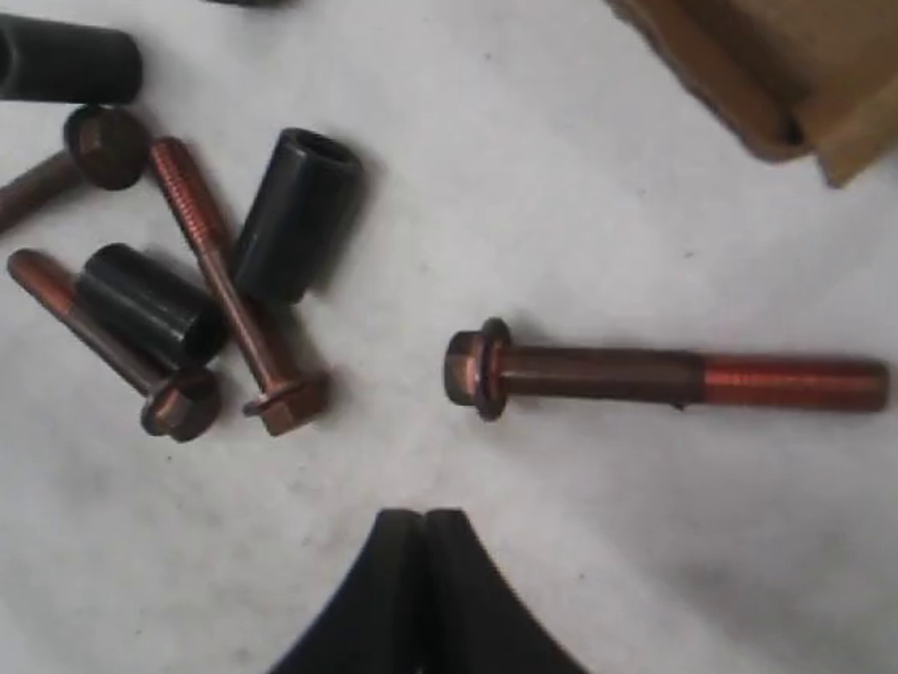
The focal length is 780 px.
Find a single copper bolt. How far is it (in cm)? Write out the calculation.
Location: (662, 377)
Edges: (443, 369), (889, 369)
Size in the image = 889 - 443 = 446 px
Real size ≈ 7.7 cm
Distance from the camera = focal length * real size / size in the image = 780 * 7.7 / 446 = 13.5 cm
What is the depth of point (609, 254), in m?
0.150
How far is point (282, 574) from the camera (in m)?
0.208
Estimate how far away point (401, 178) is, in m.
0.167
